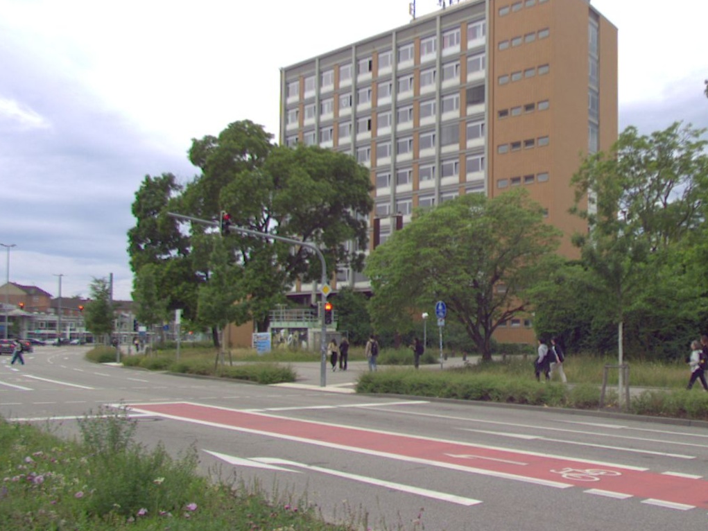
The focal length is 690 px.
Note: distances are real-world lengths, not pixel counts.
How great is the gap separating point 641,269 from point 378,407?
24.9ft

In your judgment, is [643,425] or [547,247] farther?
[547,247]

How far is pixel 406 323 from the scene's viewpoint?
102 feet

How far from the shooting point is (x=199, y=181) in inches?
2382

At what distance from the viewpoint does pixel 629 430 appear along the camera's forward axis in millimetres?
12882

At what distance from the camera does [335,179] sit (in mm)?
61847

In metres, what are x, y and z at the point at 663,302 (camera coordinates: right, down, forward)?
(13.74, 1.55, 29.13)

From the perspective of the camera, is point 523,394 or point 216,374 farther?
point 216,374

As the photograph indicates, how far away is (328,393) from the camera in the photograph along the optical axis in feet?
79.0

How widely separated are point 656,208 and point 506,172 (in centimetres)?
2732

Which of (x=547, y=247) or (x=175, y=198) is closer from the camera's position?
(x=547, y=247)

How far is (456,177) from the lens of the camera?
7666 cm

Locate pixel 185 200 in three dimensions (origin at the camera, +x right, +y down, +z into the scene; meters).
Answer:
(-13.53, -5.08, 60.16)

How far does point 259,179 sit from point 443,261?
33.2m

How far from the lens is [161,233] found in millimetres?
60361

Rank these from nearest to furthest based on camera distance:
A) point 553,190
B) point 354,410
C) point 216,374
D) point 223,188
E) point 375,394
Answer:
point 354,410 → point 375,394 → point 216,374 → point 223,188 → point 553,190

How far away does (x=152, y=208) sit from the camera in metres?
63.5

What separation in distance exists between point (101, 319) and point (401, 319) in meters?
36.6

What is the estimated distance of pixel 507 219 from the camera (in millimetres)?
28825

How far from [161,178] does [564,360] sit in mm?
50815

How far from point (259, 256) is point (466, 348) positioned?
18207 millimetres

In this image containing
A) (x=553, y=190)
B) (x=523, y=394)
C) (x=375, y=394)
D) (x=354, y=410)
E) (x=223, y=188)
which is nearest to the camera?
(x=354, y=410)

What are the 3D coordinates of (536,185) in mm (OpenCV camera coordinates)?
(18415, -7934, 68723)
